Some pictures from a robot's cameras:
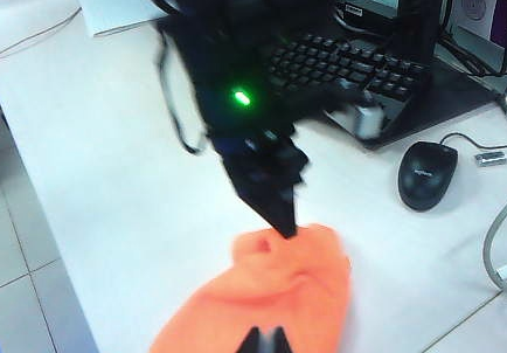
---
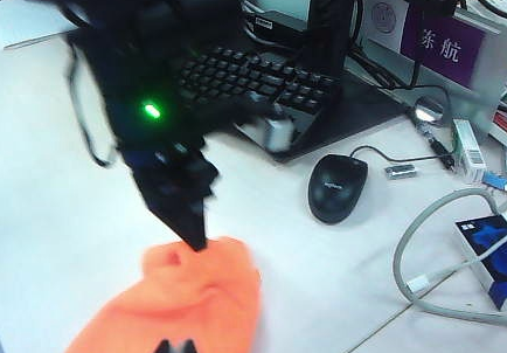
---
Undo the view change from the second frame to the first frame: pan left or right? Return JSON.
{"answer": "right"}

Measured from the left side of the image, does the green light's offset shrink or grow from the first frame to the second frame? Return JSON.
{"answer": "shrink"}

